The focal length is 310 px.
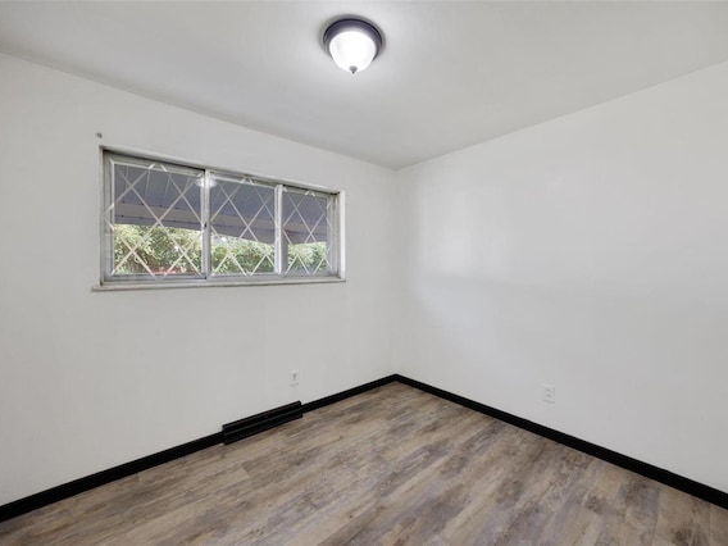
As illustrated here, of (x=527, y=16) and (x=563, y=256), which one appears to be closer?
(x=527, y=16)

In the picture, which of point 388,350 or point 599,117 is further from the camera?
point 388,350

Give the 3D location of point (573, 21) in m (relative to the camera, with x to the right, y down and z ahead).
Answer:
(0.95, -1.13, 1.35)

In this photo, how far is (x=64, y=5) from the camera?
1400mm

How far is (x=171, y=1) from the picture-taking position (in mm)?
1353

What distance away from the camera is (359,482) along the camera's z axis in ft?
6.21

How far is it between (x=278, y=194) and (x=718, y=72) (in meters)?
2.95

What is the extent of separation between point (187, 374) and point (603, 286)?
2.92 metres

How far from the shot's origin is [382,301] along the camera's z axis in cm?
347

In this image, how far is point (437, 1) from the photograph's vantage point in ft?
4.23

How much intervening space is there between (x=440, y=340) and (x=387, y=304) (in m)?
0.73

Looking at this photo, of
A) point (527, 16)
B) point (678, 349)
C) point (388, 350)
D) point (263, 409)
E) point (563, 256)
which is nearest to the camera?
point (527, 16)

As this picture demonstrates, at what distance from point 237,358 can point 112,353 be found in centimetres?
76

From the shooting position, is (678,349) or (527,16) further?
(678,349)

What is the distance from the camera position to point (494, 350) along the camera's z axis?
2.63m

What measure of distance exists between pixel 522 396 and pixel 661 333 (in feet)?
3.44

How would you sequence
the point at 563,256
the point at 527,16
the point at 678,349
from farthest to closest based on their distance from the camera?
1. the point at 563,256
2. the point at 678,349
3. the point at 527,16

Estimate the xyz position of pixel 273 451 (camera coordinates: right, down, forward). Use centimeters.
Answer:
(-63, 127, 224)

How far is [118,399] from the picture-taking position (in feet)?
6.59

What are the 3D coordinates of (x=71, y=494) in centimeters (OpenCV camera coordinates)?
(-165, 125, 186)

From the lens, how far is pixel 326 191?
10.2 ft

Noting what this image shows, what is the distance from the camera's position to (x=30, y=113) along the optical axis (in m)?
1.78

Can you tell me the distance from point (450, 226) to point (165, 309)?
242 centimetres
